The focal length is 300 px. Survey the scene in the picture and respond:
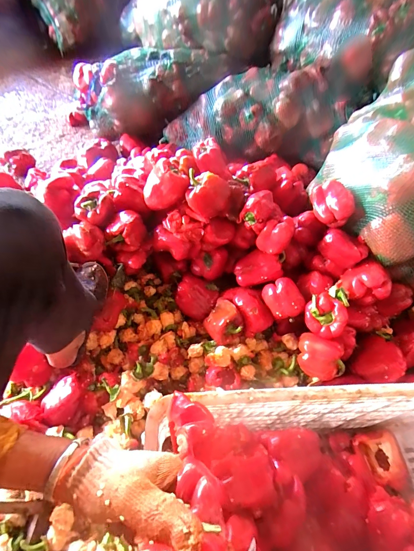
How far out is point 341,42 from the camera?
96.6 centimetres

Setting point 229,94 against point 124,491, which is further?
point 229,94

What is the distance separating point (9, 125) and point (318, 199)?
4.611ft

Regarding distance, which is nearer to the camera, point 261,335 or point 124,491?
point 124,491

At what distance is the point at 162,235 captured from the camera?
2.363 ft

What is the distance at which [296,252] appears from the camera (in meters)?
0.76

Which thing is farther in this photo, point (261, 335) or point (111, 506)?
point (261, 335)

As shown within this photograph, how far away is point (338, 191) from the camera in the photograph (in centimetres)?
71.1

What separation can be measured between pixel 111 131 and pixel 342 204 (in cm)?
92.4

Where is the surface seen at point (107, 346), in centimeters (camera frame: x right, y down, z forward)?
(-24.0, 17.2, 72.1)

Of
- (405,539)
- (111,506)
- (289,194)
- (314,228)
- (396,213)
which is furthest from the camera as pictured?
(289,194)

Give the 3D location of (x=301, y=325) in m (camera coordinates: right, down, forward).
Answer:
(0.233, 0.123, 0.736)

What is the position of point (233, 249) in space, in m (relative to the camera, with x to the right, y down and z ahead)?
(0.067, -0.065, 0.761)

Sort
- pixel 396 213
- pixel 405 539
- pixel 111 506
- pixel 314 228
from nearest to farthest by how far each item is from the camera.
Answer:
pixel 111 506 → pixel 405 539 → pixel 396 213 → pixel 314 228

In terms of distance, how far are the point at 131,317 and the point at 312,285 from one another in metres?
0.47

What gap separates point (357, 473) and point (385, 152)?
2.273 ft

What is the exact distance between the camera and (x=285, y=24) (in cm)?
105.0

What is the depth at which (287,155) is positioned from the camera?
1099mm

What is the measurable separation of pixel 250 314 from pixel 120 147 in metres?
0.90

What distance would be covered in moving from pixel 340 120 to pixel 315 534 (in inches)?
44.87

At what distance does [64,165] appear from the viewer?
3.358ft

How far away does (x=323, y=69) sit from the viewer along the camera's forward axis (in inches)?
40.21

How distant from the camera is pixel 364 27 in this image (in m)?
0.92
